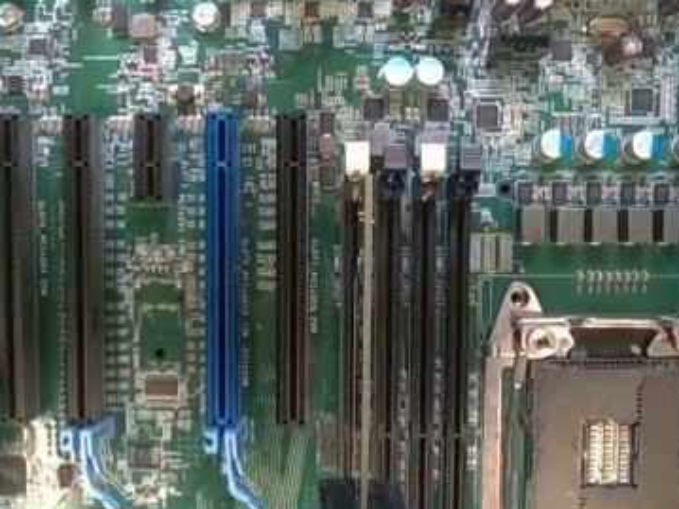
### Compute the depth of the spot at [8, 127] in camera coordinates.
205 mm

### Point to a blue socket, then give the depth in millimetres. If it isn't there, say "n/a".
[222, 269], 212 mm

### Guess how far the spot at [328, 492] is from the lens.
144 mm

### Give a pixel on the open CPU socket, and its distance along the optical axis in millimetres. If it isn't there, say "n/a".
[611, 438], 225 mm

